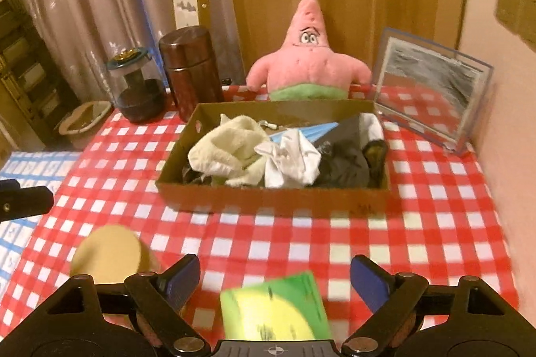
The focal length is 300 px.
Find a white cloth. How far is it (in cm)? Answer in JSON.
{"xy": [292, 163], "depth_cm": 40.6}
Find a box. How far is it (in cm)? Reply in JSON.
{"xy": [363, 202], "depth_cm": 38.4}
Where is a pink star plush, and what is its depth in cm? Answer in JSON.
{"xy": [303, 69], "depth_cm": 49.5}
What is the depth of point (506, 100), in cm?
35.8
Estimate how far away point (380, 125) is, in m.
0.416
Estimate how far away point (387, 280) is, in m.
0.104
